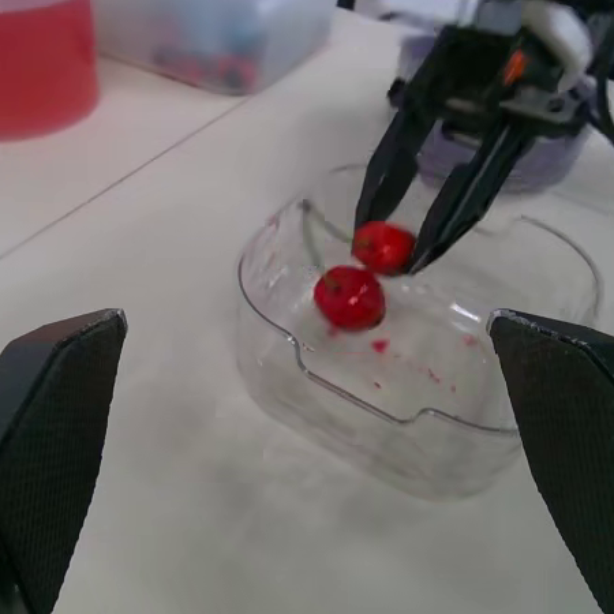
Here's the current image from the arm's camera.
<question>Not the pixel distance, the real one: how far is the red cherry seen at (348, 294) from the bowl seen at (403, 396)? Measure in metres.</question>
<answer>0.094 meters</answer>
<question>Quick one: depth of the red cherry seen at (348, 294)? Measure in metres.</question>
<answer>0.221 meters</answer>
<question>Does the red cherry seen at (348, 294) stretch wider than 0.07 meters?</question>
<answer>no</answer>
